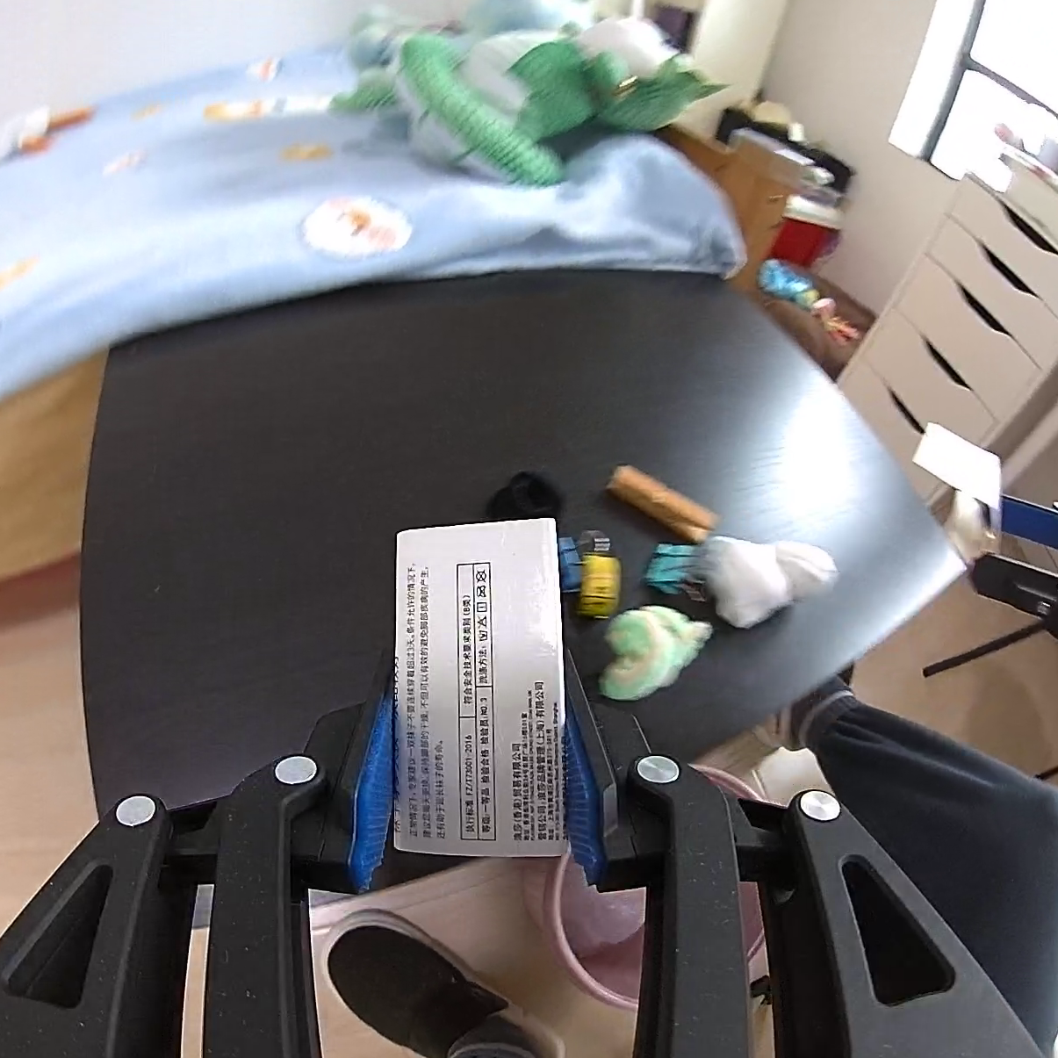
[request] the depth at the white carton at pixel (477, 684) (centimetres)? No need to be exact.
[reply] 10 cm
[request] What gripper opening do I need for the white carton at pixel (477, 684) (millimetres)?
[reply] 32 mm
